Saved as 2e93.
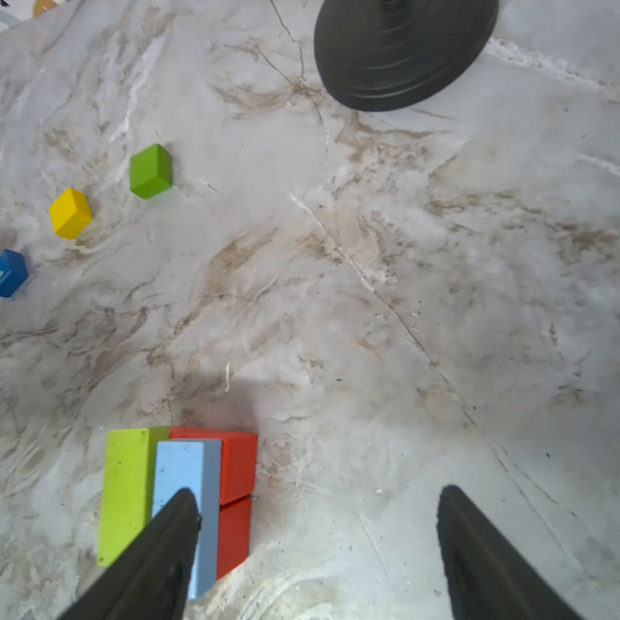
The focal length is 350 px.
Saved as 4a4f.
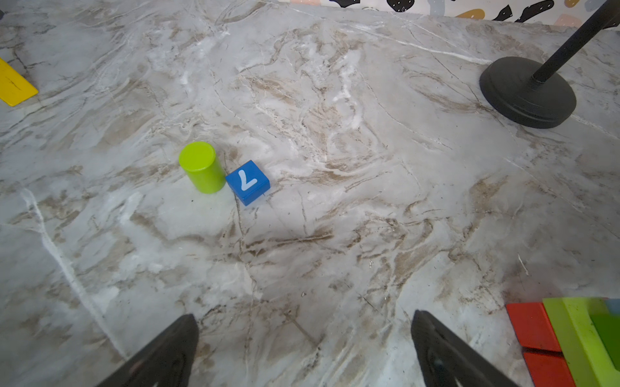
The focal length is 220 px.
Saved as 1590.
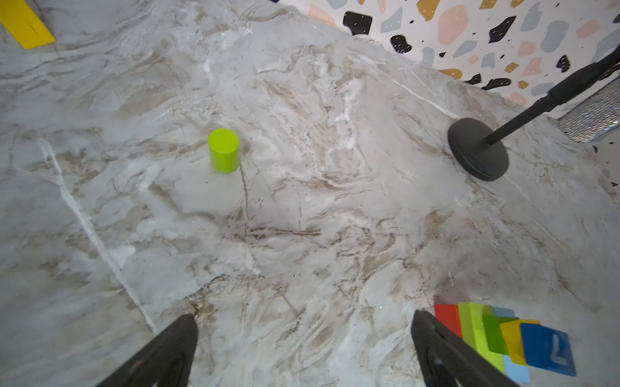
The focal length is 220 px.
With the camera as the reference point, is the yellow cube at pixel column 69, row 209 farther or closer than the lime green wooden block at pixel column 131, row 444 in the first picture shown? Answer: Farther.
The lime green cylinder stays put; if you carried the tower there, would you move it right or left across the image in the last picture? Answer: Left.
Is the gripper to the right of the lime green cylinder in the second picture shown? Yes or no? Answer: Yes.
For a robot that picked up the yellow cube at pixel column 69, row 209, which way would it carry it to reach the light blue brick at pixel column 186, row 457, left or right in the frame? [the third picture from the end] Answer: Right.
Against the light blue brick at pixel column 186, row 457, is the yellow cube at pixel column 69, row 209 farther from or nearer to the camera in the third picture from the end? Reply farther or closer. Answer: Farther.
